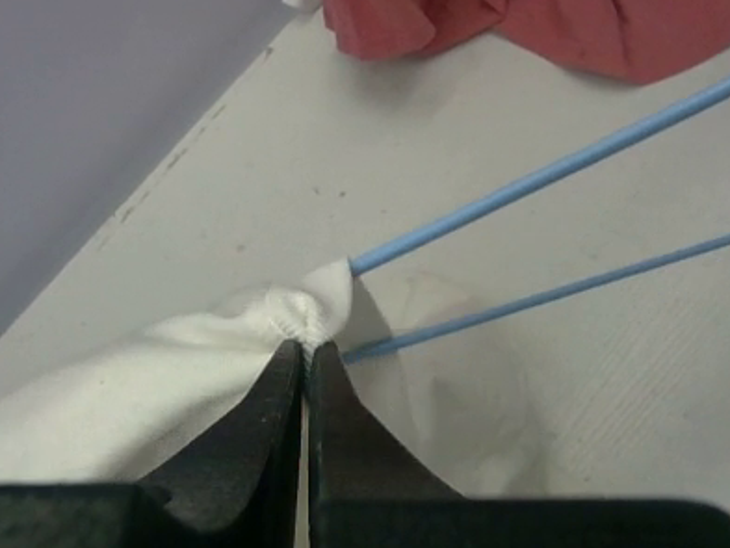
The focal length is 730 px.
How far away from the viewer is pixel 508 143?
646 mm

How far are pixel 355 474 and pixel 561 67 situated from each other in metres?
0.642

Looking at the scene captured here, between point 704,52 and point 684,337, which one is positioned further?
point 704,52

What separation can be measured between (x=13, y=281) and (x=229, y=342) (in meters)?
0.675

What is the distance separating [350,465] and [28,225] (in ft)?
2.420

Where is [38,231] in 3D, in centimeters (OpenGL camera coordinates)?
(-34.2, 4.5, -74.3)

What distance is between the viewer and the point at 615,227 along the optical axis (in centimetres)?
58.1

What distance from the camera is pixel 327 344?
14.0 cm

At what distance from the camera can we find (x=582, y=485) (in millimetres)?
508

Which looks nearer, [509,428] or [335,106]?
[509,428]

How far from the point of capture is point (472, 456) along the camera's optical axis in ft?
1.701

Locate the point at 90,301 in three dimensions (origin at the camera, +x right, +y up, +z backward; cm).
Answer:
(-27.9, -2.8, -72.4)

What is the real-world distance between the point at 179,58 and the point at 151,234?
0.624 feet

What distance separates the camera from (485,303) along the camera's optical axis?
58.9 cm

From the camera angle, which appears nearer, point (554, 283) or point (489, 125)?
point (554, 283)

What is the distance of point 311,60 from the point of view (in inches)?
30.16

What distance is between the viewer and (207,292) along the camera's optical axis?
0.682 meters
